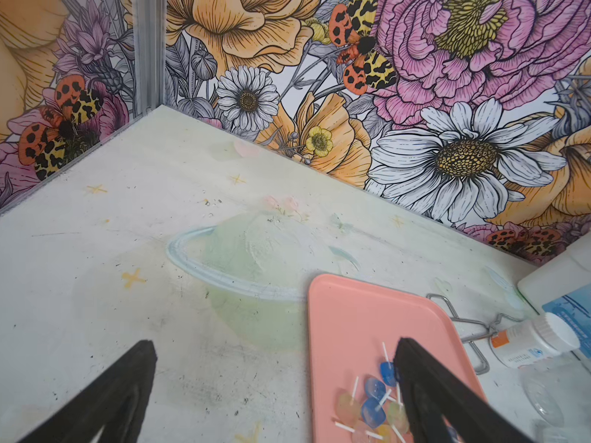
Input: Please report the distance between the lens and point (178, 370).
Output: 22.1 cm.
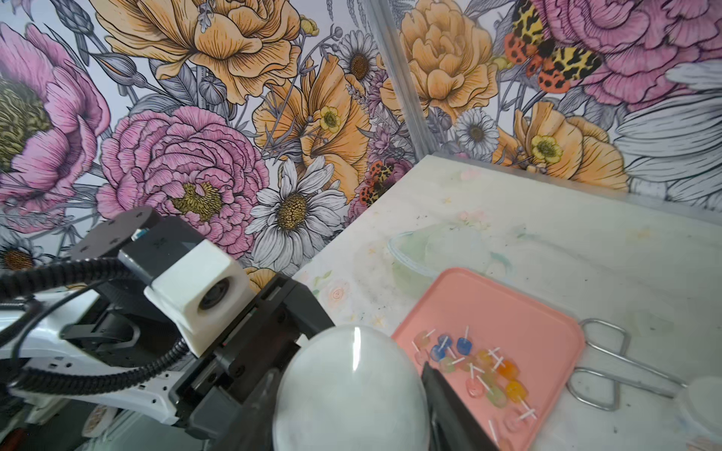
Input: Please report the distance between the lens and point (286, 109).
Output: 60.4 cm.
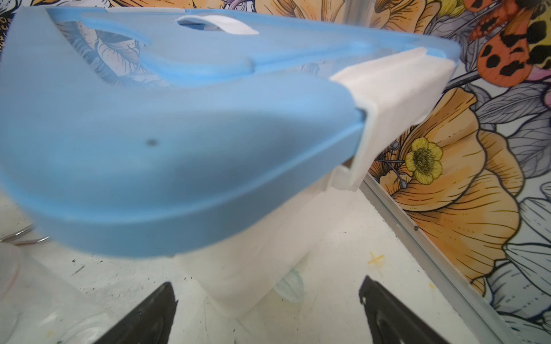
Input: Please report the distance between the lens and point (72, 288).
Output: 18.2 cm.
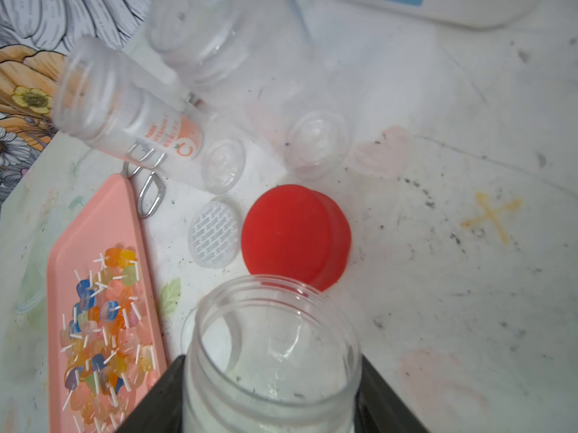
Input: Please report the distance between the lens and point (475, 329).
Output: 12.6 cm.
